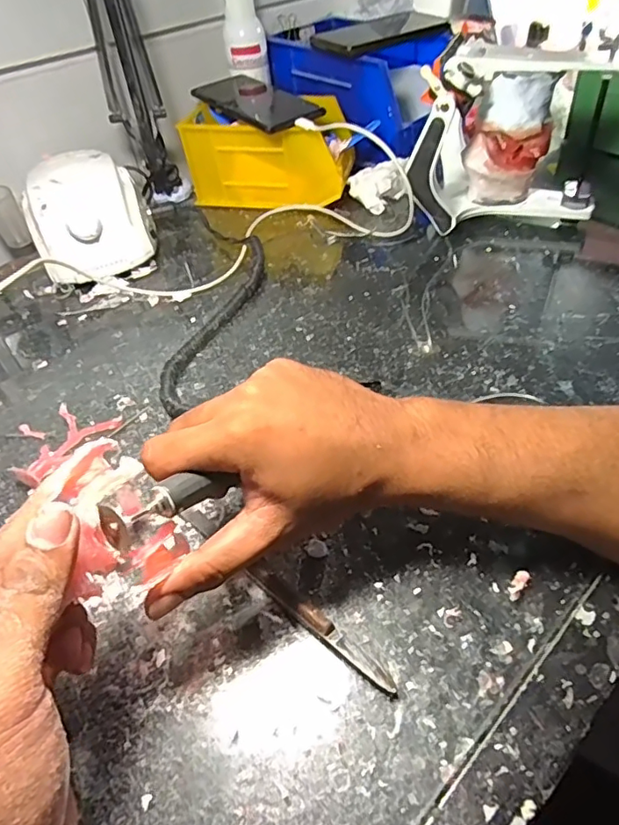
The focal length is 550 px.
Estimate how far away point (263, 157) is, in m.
0.567
